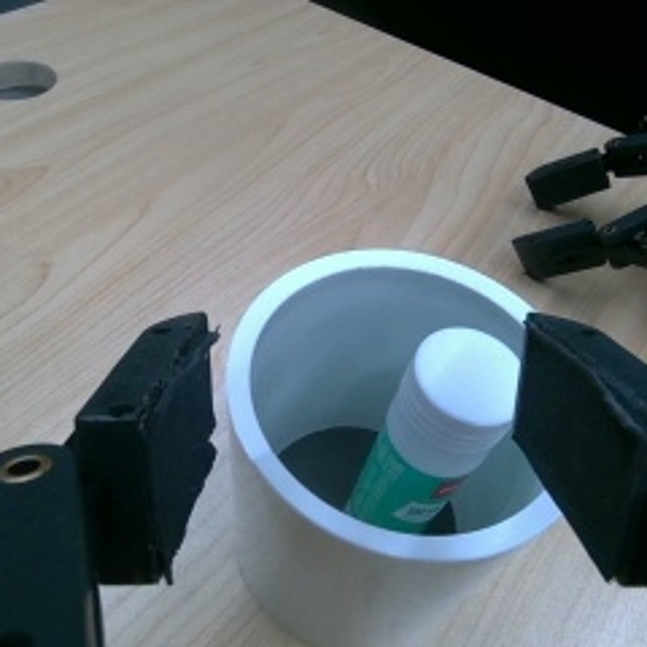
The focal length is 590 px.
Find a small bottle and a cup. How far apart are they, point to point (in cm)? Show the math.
Small bottle: pixel (451, 405), depth ≈ 12.2 cm
Cup: pixel (351, 583), depth ≈ 13.0 cm
Gap across the image ≈ 4.5 cm
Depth gap = 13.0 − 12.2 = 0.8 cm
Straight-line distance = √(gap across the image² + depth gap²) = √(4.5² + 0.8²) = 4.6 cm
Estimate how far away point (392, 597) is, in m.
0.13
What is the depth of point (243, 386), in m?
0.13
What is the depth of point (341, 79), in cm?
41.6
